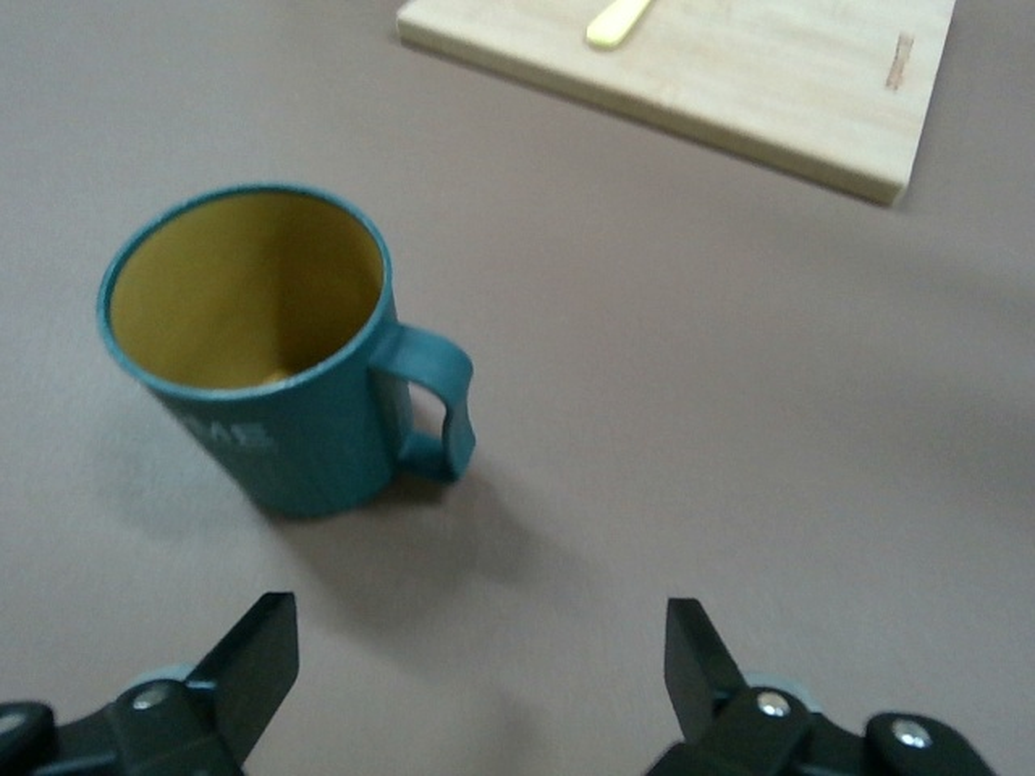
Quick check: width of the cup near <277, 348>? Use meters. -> 0.081m
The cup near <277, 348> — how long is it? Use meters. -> 0.129m
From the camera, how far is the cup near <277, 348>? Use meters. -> 0.265m
